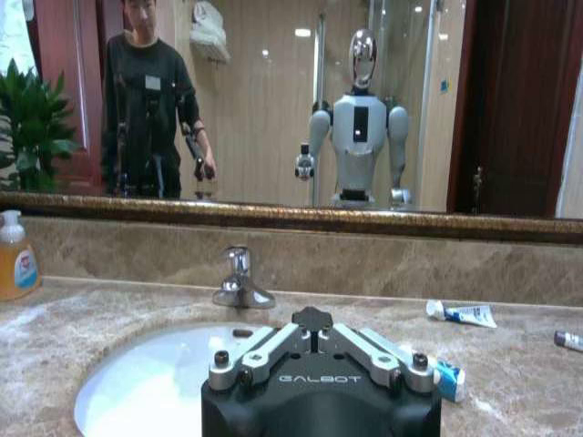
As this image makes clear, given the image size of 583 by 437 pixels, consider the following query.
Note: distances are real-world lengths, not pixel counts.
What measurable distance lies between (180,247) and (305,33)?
213.1 centimetres

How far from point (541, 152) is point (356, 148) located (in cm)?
75.1

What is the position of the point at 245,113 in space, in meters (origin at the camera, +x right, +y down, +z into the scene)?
(-0.410, -0.688, 2.482)

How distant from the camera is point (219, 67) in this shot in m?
2.466

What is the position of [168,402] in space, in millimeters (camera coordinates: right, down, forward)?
(-211, 225, 494)

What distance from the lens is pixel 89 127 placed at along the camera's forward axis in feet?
5.520

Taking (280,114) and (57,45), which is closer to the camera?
(57,45)

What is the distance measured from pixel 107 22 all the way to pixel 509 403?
216.3 centimetres

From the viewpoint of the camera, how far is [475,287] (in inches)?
29.48

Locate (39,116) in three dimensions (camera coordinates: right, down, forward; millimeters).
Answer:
(-811, -256, 940)

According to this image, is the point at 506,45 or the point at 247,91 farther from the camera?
the point at 247,91

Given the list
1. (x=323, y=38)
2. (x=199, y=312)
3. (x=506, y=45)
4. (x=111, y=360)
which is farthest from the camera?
(x=323, y=38)

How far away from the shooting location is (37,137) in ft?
3.087

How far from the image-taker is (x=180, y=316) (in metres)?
0.662

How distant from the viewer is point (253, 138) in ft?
8.166

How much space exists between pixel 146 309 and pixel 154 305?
20 millimetres

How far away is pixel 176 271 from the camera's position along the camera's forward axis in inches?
30.00

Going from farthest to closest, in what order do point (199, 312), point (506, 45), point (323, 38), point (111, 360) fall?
point (323, 38)
point (506, 45)
point (199, 312)
point (111, 360)

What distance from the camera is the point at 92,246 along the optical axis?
2.501ft

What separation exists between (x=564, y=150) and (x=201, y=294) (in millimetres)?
1332

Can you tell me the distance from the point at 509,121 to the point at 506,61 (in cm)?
23.2

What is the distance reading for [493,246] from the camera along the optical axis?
73.9 centimetres
